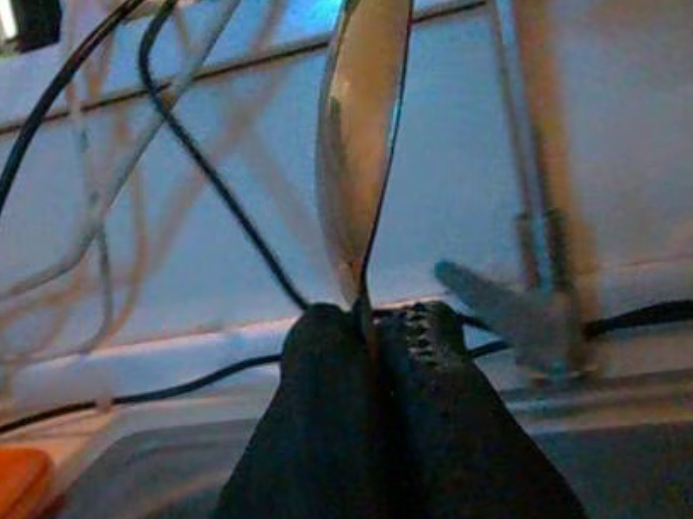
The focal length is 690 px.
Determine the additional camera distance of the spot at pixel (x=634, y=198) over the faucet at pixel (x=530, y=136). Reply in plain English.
Roughly 51 millimetres.
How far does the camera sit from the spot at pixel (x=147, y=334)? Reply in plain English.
The depth is 471 millimetres.
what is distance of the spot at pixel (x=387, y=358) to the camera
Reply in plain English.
Somewhere near 88 millimetres.
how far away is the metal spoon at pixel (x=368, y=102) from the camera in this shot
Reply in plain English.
Around 106 millimetres.
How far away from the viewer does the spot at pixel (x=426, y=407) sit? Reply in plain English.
It's 74 millimetres away.
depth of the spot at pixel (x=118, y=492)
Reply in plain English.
349 millimetres.
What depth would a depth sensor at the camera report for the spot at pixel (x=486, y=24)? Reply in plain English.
Around 360 millimetres.
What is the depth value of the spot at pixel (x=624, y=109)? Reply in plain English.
I'd say 364 millimetres.
